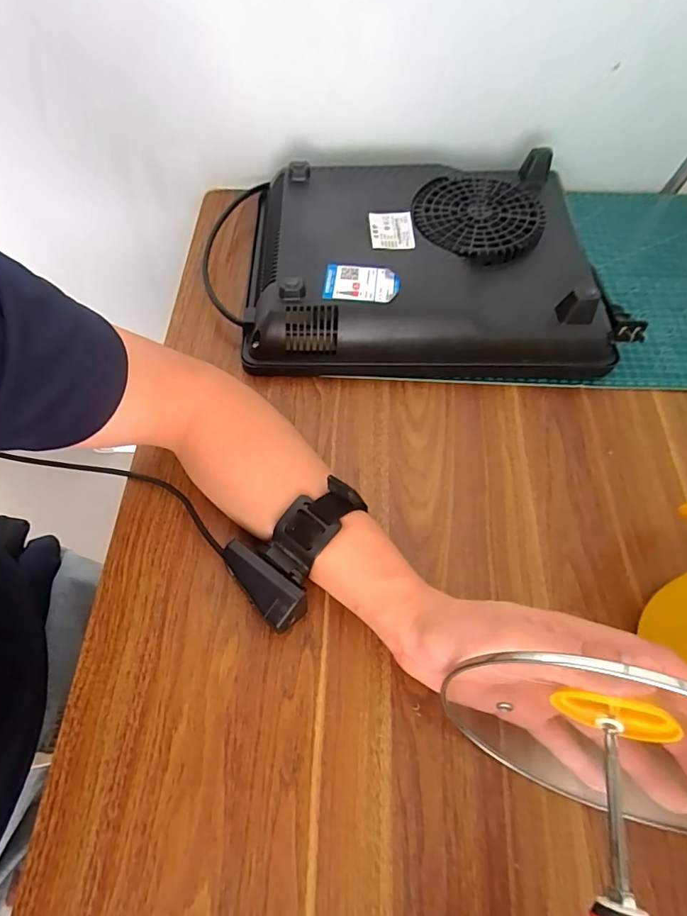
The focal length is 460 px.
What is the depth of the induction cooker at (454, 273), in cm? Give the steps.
Endpoints: (242, 326), (646, 326)
Real size: about 40.8 cm
Size in pixels = 646 - 242 = 404 px
Depth = focal length * real size / size in pixels = 460 * 40.8 / 404 = 46.5 cm
